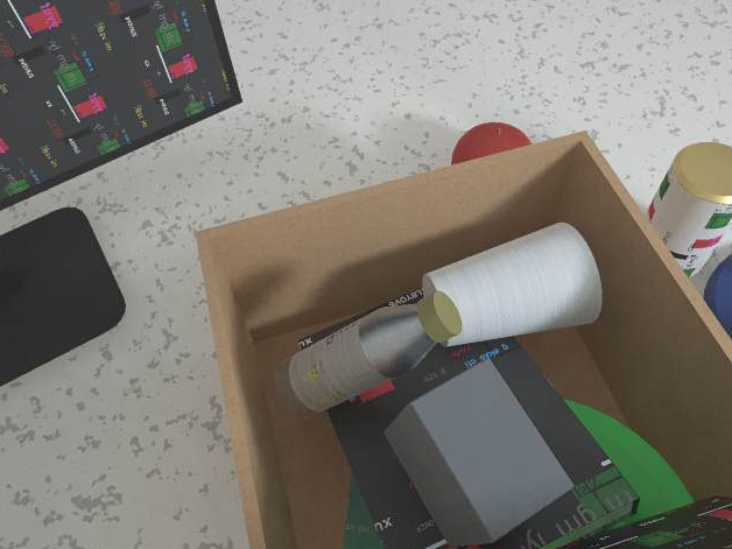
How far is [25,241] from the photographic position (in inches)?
25.53

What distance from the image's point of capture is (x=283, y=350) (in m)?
0.577

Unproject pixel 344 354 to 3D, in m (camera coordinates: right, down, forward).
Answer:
(-0.014, 0.052, 0.412)

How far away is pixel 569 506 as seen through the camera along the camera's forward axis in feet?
1.272

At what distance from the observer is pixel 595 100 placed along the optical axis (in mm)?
731

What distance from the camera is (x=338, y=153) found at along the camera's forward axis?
0.707 m

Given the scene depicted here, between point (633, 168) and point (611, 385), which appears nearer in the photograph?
point (611, 385)

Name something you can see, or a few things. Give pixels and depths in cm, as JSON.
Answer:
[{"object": "bottle", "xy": [365, 354], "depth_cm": 40.3}, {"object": "box", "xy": [476, 457], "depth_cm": 32.0}, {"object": "monitor", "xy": [22, 111], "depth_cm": 47.6}, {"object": "can", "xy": [702, 201], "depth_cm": 50.5}]

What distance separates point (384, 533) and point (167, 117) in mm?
387

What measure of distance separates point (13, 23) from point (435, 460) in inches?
15.78

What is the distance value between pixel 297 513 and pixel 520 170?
0.318 m

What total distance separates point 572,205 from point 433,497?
0.886 ft

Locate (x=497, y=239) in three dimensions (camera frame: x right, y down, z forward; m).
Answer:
(0.115, -0.031, 0.557)

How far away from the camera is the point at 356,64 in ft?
2.574

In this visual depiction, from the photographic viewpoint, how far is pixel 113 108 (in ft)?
1.699

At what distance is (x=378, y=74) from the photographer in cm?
77.3
